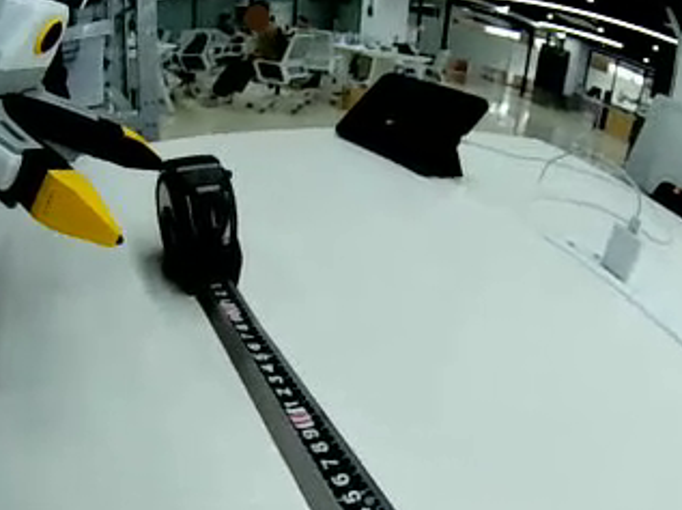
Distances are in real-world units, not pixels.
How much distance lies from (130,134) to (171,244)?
0.088m

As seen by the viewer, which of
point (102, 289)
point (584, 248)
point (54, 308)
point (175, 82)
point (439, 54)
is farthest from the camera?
point (439, 54)

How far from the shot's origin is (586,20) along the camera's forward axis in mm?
4783

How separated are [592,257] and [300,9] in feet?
19.142

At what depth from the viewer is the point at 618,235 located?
435mm

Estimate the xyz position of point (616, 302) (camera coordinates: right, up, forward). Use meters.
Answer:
(0.276, -0.034, 0.394)

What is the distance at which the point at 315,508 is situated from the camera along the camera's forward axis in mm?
174

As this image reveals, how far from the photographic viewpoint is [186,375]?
23.6cm

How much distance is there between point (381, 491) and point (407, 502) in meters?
0.021

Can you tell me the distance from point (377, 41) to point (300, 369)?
216.82 inches

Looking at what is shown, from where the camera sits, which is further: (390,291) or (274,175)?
(274,175)

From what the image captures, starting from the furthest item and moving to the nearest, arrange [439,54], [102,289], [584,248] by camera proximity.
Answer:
1. [439,54]
2. [584,248]
3. [102,289]

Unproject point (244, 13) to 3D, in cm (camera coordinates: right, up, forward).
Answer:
(-105.7, 303.2, 500.5)

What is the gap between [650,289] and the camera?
0.439m

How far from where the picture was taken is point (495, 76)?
16.874ft

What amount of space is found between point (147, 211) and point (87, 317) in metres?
0.174

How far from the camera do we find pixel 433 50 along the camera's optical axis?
5.239 metres

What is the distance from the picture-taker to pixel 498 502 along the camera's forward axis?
0.626ft

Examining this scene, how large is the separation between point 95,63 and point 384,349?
3.845 feet

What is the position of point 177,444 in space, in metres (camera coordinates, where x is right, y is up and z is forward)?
(-0.078, -0.090, 0.195)

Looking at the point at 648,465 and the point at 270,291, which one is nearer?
the point at 648,465

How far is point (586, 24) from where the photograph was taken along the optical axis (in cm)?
483.6

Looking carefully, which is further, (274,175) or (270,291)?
(274,175)
